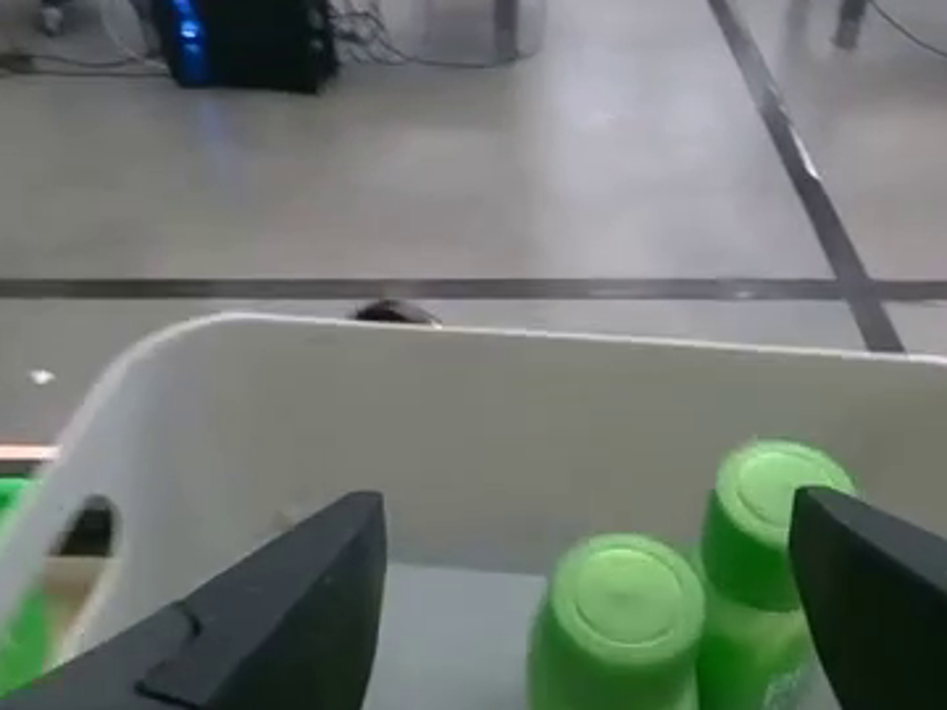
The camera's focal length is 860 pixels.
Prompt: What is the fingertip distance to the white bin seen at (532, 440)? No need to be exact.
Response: Something like 4 in.

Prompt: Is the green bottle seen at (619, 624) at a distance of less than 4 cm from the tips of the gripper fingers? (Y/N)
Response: Y

